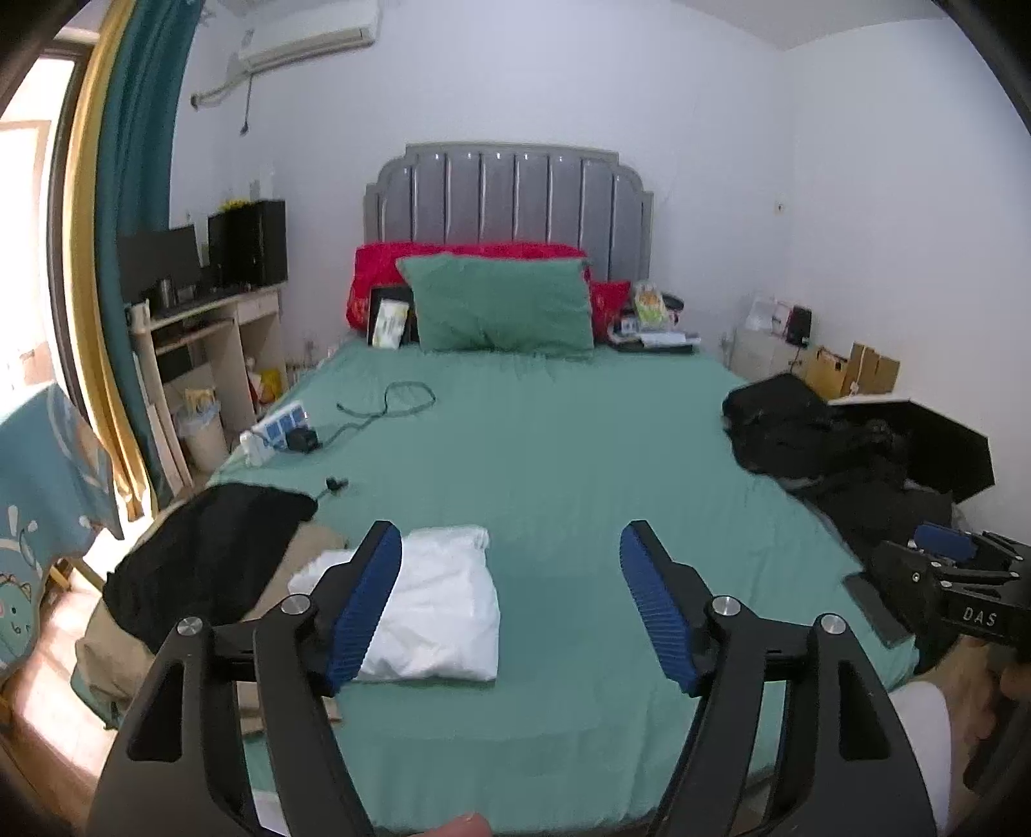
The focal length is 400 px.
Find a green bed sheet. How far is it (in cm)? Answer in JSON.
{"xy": [549, 454], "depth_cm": 76.2}
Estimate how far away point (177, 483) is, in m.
1.150
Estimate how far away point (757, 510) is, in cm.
59.5
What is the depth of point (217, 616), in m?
0.280
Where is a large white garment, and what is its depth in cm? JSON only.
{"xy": [442, 617], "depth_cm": 36.8}
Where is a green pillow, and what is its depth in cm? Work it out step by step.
Pixel: (470, 300)
Edge pixels: (414, 301), (589, 308)
Size in the image = √((589 − 414)² + (308 − 301)²) = 175 px
True size ≈ 60.7 cm
Depth = focal length × true size ÷ size in the image = 400 × 60.7 ÷ 175 = 138.7 cm
